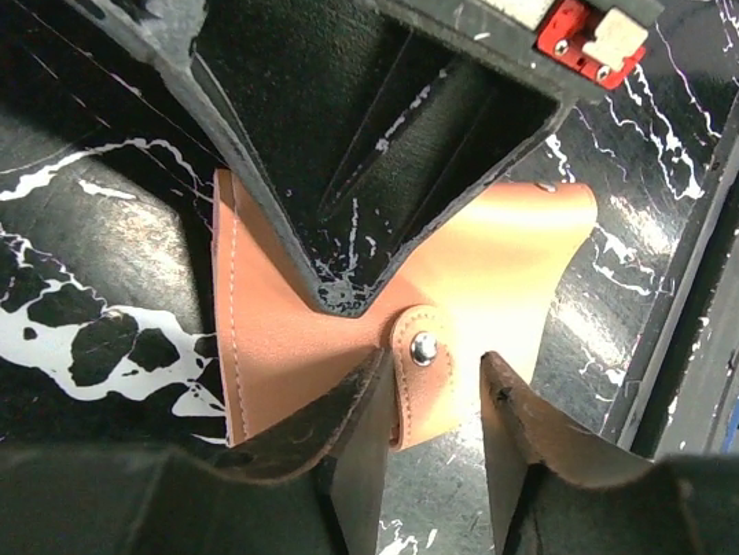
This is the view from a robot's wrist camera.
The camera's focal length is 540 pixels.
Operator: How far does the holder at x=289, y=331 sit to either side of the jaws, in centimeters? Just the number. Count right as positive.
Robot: -3.6
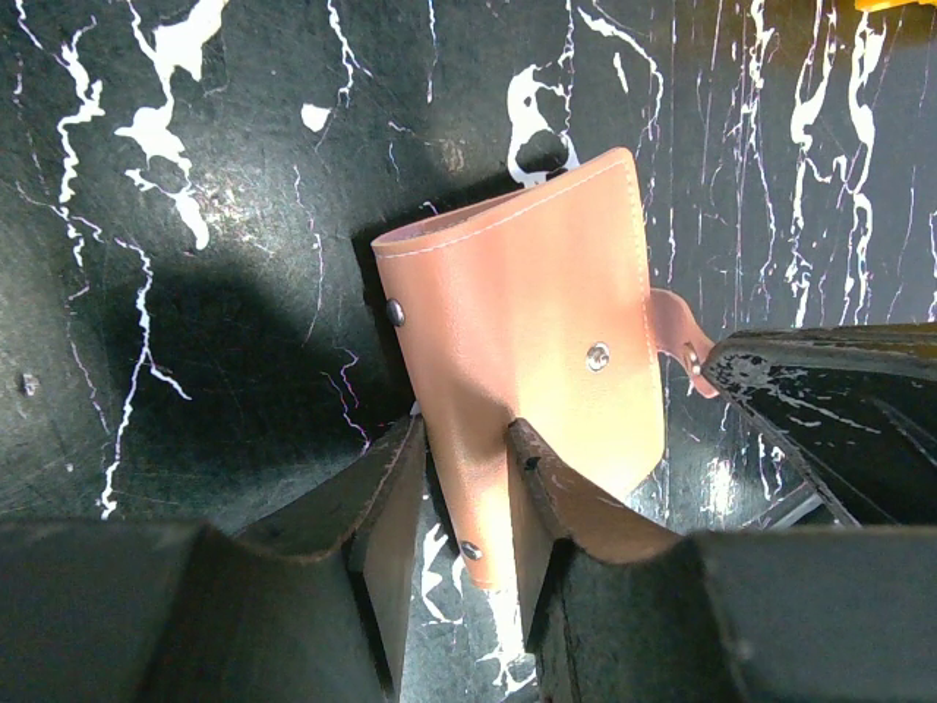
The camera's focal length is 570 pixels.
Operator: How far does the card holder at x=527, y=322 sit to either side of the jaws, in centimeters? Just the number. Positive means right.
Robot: 1.6
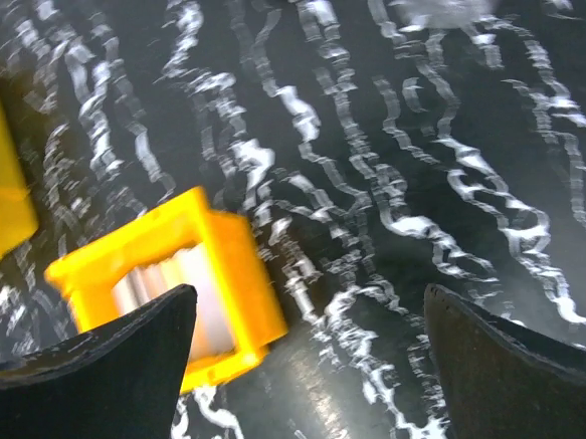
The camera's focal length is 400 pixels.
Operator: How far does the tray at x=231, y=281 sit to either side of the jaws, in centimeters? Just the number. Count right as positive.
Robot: -5.0
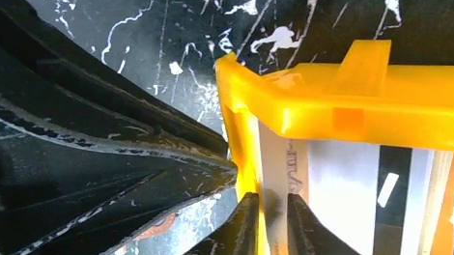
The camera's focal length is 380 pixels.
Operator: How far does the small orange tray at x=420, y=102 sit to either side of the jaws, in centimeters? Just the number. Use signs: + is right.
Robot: 3.3
